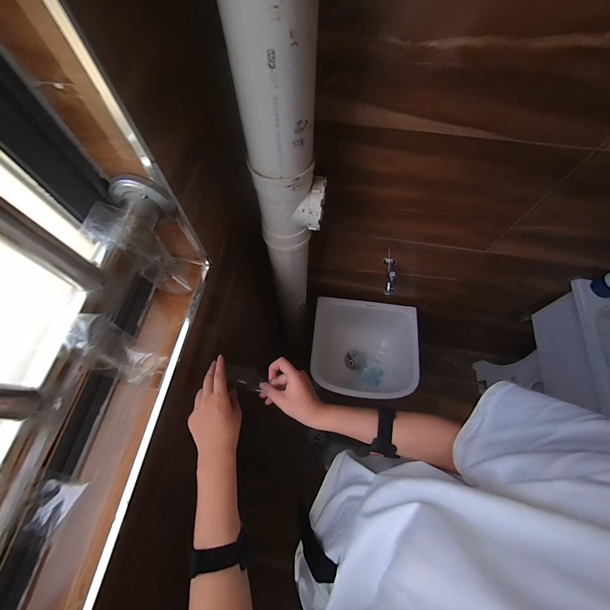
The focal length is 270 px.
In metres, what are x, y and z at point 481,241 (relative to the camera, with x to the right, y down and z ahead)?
(0.491, -0.175, 0.744)

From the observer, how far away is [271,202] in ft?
1.625

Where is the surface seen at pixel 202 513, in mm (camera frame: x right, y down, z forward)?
(-134, 272, 349)

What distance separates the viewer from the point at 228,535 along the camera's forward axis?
0.339 metres

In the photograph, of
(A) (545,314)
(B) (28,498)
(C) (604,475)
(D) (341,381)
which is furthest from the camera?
(D) (341,381)

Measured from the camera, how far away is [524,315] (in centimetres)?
107.6

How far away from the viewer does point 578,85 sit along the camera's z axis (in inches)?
16.26

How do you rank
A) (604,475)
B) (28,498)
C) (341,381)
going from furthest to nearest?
(341,381) → (28,498) → (604,475)

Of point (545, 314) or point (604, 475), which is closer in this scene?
point (604, 475)

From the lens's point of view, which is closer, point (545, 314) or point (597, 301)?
point (597, 301)

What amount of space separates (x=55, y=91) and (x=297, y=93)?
0.830ft

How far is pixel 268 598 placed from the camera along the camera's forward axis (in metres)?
0.907

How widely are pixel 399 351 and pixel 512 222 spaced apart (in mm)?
623

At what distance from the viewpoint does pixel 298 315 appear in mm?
1008

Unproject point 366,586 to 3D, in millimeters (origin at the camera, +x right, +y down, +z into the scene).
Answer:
(65, 297, 283)

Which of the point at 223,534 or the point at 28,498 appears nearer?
the point at 28,498

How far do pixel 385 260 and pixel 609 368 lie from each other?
67.4cm

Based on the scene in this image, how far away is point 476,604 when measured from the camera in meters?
0.186

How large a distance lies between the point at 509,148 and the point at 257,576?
4.586 ft

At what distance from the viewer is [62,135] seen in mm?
295

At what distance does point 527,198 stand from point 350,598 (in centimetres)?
76.1

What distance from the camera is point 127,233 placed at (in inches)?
12.93

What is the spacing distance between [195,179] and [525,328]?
4.382 ft
